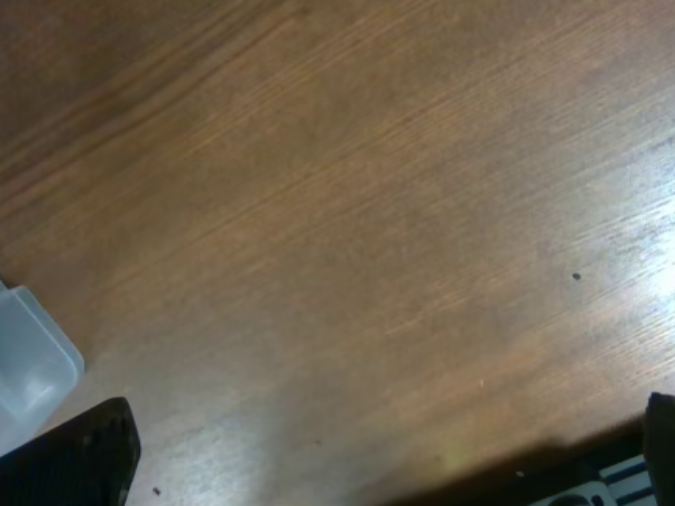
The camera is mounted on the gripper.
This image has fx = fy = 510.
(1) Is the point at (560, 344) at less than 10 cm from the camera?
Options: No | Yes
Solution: No
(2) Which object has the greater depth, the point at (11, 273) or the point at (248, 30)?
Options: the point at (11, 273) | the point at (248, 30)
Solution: the point at (11, 273)
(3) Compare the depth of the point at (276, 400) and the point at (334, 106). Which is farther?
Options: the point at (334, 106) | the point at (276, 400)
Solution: the point at (276, 400)
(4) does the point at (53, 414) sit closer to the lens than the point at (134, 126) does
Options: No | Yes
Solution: No
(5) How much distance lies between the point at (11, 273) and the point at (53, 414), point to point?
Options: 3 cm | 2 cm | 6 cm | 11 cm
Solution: 11 cm
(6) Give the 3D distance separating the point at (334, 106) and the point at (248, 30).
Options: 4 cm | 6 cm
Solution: 6 cm
